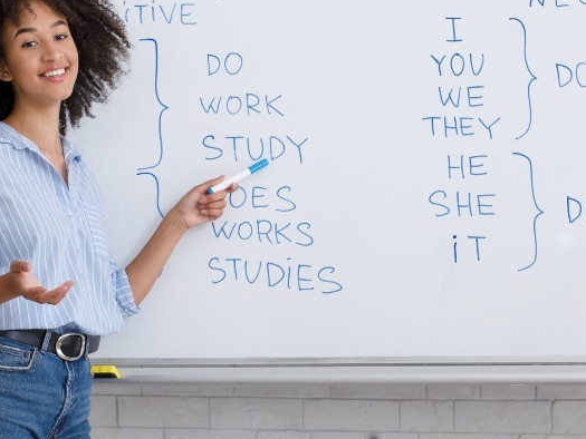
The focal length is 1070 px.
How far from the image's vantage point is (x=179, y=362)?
2.10m

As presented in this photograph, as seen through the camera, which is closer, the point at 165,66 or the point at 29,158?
the point at 29,158

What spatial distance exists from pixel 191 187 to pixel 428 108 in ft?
1.59

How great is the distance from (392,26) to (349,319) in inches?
22.5

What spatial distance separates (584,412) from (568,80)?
723 mm

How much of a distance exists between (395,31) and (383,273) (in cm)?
47

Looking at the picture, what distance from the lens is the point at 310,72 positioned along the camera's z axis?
6.86ft

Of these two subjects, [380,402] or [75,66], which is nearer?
[75,66]

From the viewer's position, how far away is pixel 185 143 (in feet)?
6.93

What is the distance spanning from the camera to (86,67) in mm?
2042

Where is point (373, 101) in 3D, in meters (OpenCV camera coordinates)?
(0.15, -0.23, 2.08)

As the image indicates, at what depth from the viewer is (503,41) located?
2069mm

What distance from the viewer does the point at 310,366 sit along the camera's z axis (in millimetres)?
2071

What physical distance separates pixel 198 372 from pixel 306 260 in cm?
31

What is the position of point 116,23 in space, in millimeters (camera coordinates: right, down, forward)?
(-340, -377, 2062)

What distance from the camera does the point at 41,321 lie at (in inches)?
66.0

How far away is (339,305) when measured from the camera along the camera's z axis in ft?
6.77

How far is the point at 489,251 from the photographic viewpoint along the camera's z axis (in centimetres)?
204

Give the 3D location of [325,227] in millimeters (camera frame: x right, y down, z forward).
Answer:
(62, 16, 2075)

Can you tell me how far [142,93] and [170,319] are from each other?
0.45m

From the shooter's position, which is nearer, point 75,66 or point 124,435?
point 75,66
